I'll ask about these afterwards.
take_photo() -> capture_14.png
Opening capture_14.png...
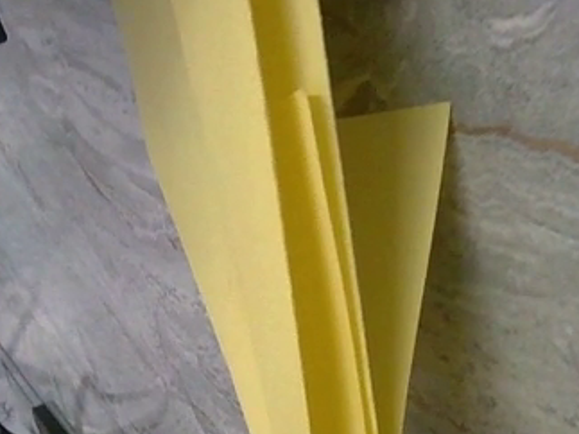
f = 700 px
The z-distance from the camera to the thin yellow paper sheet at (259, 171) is 7.8 cm.
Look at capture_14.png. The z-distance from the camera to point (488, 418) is 9.3 cm.
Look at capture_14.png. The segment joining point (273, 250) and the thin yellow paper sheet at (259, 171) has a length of 0.9 cm.
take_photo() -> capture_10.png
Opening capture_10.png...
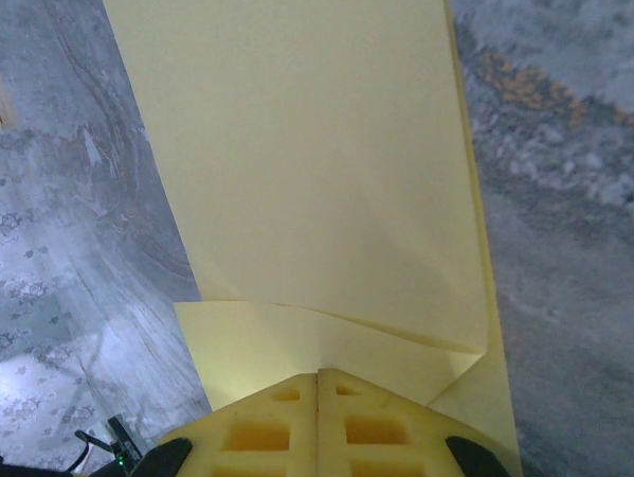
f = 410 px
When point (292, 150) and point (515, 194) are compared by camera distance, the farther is point (292, 150).
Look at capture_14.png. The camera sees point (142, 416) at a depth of 27.1 cm.
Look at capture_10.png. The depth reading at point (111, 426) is 51.8 cm.
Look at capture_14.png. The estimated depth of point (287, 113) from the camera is 7.3 cm.
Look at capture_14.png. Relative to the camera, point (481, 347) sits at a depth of 9.0 cm.
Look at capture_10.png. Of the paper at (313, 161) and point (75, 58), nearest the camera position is the paper at (313, 161).
